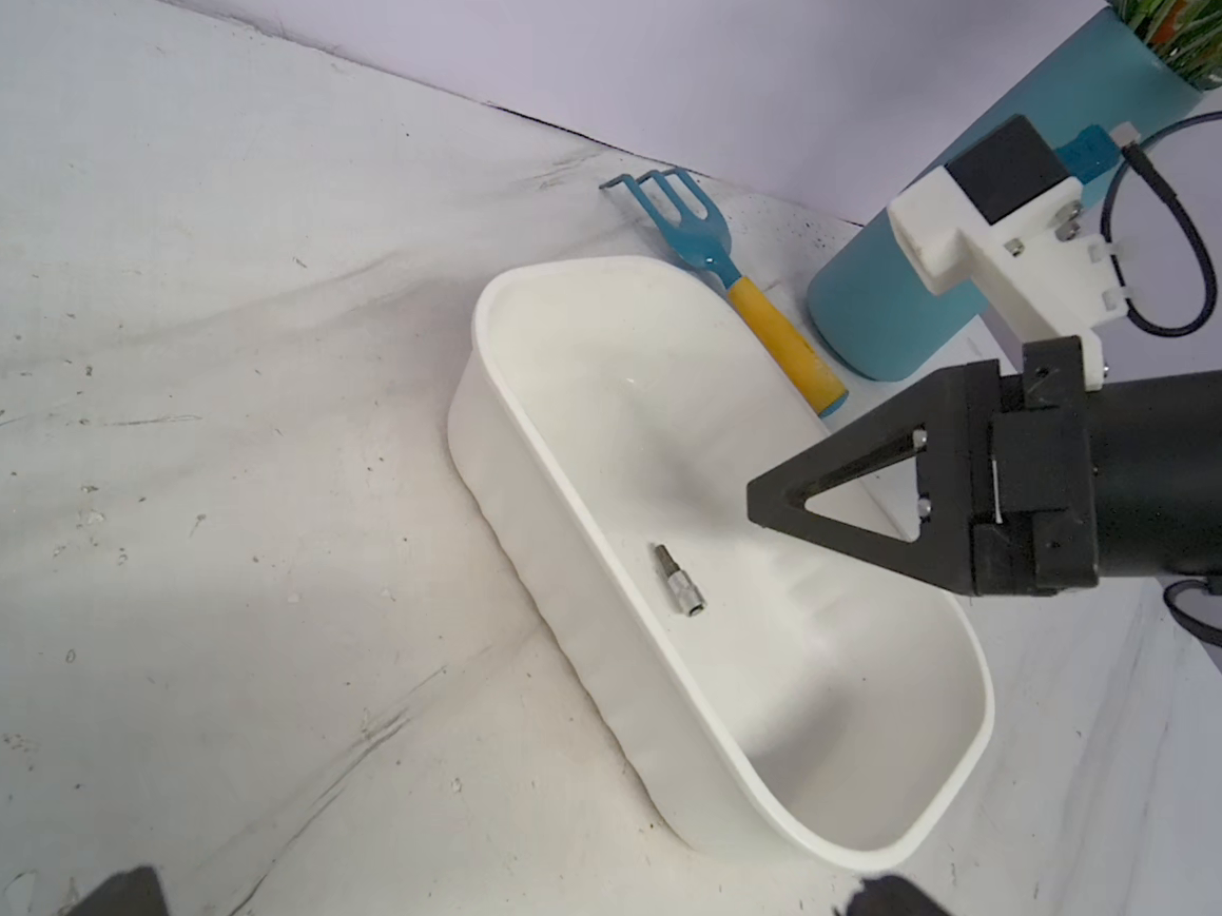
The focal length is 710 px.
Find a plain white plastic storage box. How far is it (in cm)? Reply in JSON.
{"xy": [802, 708], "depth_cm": 32.9}
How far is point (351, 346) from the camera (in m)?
0.323
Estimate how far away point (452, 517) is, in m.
0.300
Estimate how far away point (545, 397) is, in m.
0.354
